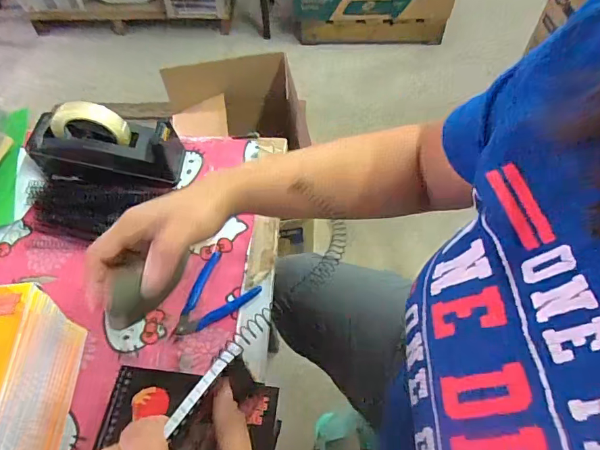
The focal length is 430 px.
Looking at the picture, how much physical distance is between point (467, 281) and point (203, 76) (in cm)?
101.3

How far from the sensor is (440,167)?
42.6 centimetres

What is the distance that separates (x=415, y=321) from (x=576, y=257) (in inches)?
4.46

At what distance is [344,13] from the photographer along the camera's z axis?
5.851 ft

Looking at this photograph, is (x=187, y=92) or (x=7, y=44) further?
(x=7, y=44)

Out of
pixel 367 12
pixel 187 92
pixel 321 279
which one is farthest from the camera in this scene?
pixel 367 12

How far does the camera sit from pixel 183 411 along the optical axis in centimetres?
25.9

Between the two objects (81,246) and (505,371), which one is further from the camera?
(81,246)

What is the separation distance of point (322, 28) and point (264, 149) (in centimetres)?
139.3

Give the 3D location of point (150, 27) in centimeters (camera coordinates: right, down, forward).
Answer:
(-70.3, -92.5, 190.6)

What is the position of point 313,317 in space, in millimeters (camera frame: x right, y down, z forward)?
(18, 135, 663)

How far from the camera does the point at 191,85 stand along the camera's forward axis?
1.134 metres

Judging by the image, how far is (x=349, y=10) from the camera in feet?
5.817

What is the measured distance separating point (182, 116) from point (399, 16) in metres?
1.185

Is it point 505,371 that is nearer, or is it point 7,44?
point 505,371

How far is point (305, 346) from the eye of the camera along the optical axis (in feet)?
2.178

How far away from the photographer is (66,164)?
1.952 ft

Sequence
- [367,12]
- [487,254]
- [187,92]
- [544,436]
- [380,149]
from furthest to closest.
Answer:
[367,12] > [187,92] > [380,149] > [487,254] > [544,436]

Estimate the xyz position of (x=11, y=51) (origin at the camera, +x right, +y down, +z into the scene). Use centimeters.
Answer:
(-140.5, -84.3, 196.7)

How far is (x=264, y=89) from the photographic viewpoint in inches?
47.58

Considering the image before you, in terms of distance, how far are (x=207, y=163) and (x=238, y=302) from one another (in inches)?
9.60

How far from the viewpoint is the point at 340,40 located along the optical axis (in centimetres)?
190.6

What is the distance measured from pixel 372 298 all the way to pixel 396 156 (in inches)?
11.74
